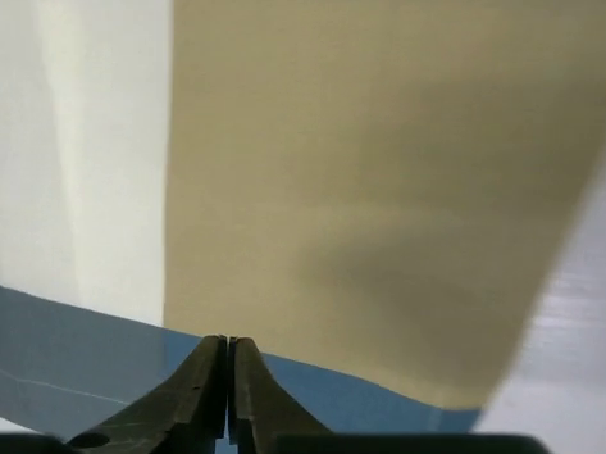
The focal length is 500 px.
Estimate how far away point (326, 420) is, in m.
0.229
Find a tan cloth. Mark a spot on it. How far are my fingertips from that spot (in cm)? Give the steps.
Where the fingertips would meet: pixel (227, 348), depth ≈ 14.9 cm
Tan cloth: pixel (387, 140), depth ≈ 16.8 cm
Forward = object depth − fingertip depth = 16.8 − 14.9 = 1.9 cm
Right of the fingertips ≈ 5.3 cm
Down from the fingertips ≈ -6.7 cm
Distance = √(forward² + right² + down²) = √(1.9² + 5.3² + (-6.7)²) = 8.8 cm
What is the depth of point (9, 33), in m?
0.189
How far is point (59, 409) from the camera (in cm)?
28.3
